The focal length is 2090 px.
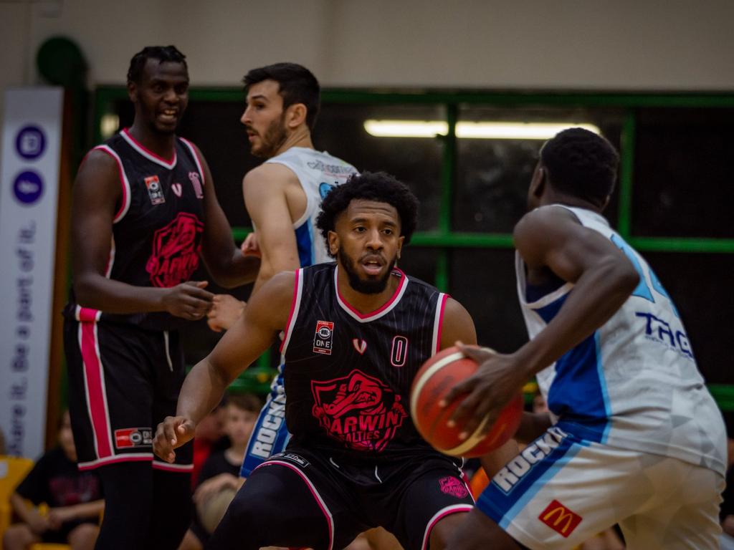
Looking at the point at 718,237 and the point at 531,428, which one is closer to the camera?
the point at 531,428

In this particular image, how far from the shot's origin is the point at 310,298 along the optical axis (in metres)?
7.39

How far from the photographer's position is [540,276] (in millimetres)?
6281

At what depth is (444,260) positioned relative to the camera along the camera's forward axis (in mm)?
15187

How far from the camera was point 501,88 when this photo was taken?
15.1 metres

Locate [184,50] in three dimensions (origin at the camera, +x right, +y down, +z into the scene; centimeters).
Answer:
(-138, -170, 1578)

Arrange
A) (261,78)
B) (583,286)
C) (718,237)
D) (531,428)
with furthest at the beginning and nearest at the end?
(718,237), (261,78), (531,428), (583,286)

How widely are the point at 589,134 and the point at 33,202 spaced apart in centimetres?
940

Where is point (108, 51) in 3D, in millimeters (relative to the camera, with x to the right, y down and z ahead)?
(-1980, -1717, 15992)

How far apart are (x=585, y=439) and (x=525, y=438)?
1.11m

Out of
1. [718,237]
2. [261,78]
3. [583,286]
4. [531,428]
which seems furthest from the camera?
[718,237]

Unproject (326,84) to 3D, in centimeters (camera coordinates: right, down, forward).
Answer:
(-30, -141, 1548)

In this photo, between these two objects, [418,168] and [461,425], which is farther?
[418,168]

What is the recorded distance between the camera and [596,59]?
14.8 meters

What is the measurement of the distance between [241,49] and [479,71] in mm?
1874

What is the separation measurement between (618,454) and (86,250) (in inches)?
118

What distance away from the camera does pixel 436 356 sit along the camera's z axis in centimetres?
601

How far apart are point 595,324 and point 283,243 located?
2.70 m

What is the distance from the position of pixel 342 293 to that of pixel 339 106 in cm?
832

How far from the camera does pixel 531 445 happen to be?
605 cm

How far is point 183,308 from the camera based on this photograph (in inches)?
298

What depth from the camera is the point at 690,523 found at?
6.00 meters

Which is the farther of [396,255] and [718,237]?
[718,237]
